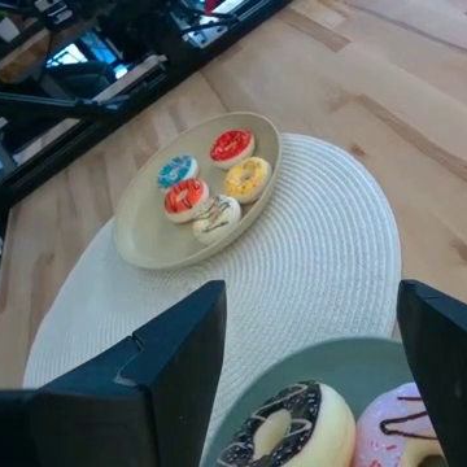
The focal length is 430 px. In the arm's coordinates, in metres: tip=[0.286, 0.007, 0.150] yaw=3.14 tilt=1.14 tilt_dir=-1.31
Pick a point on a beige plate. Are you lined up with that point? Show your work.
Beige plate: at (157, 244)
Spot straight below the gripper: (457, 450)
Offset right in the image: about -0.231 m
Offset up in the image: about 0.213 m
Image right, in the arm's axes = (cos(yaw), sin(yaw)) = (cos(3.14), sin(3.14)) = (-1.000, 0.002)
Image up, in the arm's axes = (-sin(yaw), cos(yaw)) = (-0.002, -1.000)
Move = offset right * image right + offset up * image up = -0.231 * (-1.000, 0.002) + 0.213 * (-0.002, -1.000) = (0.231, -0.213) m
New position = tip + move = (0.286, 0.007) + (0.231, -0.213) = (0.517, -0.206) m
Distance to move = sqrt(0.231^2 + (-0.213)^2) = 0.314 m
Lined up (within 0.02 m)? 0.314 >= 0.02, so no
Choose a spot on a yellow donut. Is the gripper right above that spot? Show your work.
Yellow donut: at (249, 174)
Spot straight below the gripper: (457, 450)
Offset right in the image: about -0.116 m
Offset up in the image: about 0.241 m
Image right, in the arm's axes = (cos(yaw), sin(yaw)) = (cos(3.14), sin(3.14)) = (-1.000, 0.002)
Image up, in the arm's axes = (-sin(yaw), cos(yaw)) = (-0.002, -1.000)
Move = offset right * image right + offset up * image up = -0.116 * (-1.000, 0.002) + 0.241 * (-0.002, -1.000) = (0.116, -0.241) m
New position = tip + move = (0.286, 0.007) + (0.116, -0.241) = (0.402, -0.234) m
Distance to move = sqrt(0.116^2 + (-0.241)^2) = 0.267 m
Lined up (within 0.02 m)? 0.267 >= 0.02, so no
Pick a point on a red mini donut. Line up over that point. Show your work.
Red mini donut: at (235, 144)
Spot straight below the gripper: (457, 450)
Offset right in the image: about -0.135 m
Offset up in the image: about 0.297 m
Image right, in the arm's axes = (cos(yaw), sin(yaw)) = (cos(3.14), sin(3.14)) = (-1.000, 0.002)
Image up, in the arm's axes = (-sin(yaw), cos(yaw)) = (-0.002, -1.000)
Move = offset right * image right + offset up * image up = -0.135 * (-1.000, 0.002) + 0.297 * (-0.002, -1.000) = (0.134, -0.297) m
New position = tip + move = (0.286, 0.007) + (0.134, -0.297) = (0.420, -0.290) m
Distance to move = sqrt(0.134^2 + (-0.297)^2) = 0.326 m
Already lined up (within 0.02 m)? 0.326 >= 0.02, so no
